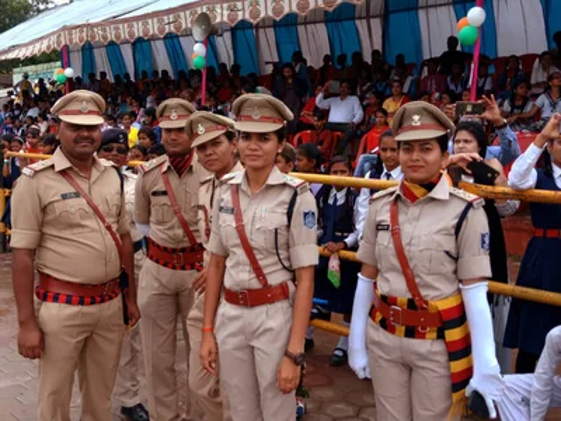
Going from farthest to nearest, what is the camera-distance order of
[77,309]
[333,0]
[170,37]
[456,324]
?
[170,37], [333,0], [77,309], [456,324]

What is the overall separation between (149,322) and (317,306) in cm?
145

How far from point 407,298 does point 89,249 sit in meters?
1.54

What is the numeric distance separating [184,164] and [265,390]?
5.02 feet

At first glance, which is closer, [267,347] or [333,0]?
[267,347]

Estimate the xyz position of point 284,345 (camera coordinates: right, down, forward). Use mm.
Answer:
(14, 557, 2752)

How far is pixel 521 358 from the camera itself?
366cm

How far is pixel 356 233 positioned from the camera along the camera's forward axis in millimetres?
4294

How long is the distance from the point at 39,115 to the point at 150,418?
15.7 metres

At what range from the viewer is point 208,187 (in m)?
3.50

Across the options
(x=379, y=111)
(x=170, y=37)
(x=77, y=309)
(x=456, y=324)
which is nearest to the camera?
(x=456, y=324)

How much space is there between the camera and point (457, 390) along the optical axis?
253 centimetres

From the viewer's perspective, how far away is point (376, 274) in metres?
2.75

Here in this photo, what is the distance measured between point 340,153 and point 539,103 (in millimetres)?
2791

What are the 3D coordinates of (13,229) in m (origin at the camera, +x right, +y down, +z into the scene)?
(-1.24, 0.09, 3.03)

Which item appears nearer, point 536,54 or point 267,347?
point 267,347

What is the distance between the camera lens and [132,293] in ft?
11.5

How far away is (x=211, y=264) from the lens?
2.97 metres

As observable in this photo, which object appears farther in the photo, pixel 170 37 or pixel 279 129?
pixel 170 37

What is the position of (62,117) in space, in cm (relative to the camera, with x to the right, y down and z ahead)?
(-104, -44, 311)

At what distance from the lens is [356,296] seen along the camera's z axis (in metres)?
2.79

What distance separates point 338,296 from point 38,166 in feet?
7.45

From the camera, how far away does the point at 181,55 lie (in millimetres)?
16679
